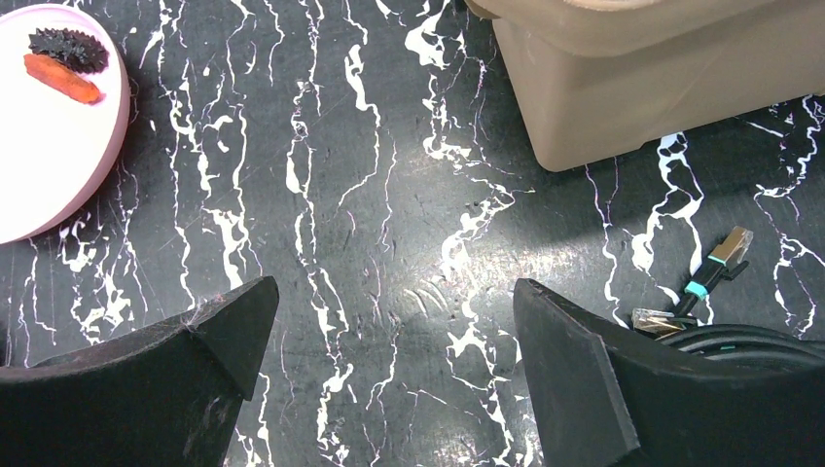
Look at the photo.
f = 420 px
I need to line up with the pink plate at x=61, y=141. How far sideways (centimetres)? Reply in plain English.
The lateral offset of the pink plate at x=61, y=141 from the gripper fingertips is 27.5 centimetres to the left.
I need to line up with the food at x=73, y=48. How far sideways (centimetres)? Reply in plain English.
The lateral offset of the food at x=73, y=48 from the gripper fingertips is 25.6 centimetres to the left.
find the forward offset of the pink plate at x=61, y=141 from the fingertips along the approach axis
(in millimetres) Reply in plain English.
Counting only the direction the gripper points, the pink plate at x=61, y=141 is ahead of the jaw tips by 198 millimetres.
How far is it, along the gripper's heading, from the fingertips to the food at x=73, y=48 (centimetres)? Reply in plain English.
The forward distance from the fingertips along the gripper's pointing direction to the food at x=73, y=48 is 24.6 centimetres.
